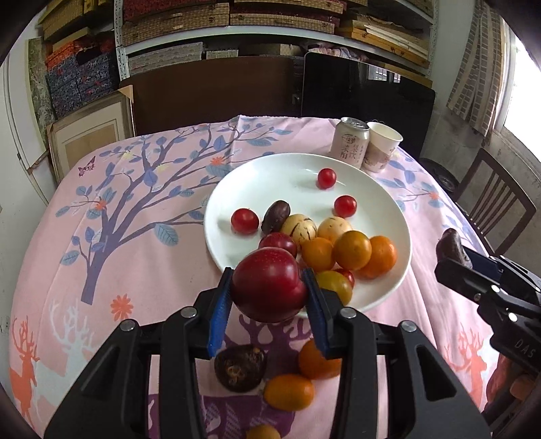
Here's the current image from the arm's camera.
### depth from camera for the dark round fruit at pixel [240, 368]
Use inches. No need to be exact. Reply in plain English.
The estimated depth of the dark round fruit at pixel [240, 368] from the camera is 5 in.

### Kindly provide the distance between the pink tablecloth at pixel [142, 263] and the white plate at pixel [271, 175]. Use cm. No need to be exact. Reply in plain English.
Measured point to point, the pink tablecloth at pixel [142, 263] and the white plate at pixel [271, 175] are 22 cm apart.

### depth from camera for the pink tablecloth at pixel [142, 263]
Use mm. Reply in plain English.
The distance between the lens and the pink tablecloth at pixel [142, 263] is 213 mm.

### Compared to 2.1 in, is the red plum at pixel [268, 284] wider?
No

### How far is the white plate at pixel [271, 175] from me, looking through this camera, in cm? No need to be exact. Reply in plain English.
The estimated depth of the white plate at pixel [271, 175] from the camera is 31 cm.

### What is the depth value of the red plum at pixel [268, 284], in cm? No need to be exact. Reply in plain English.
From the viewpoint of this photo, the red plum at pixel [268, 284] is 9 cm away.

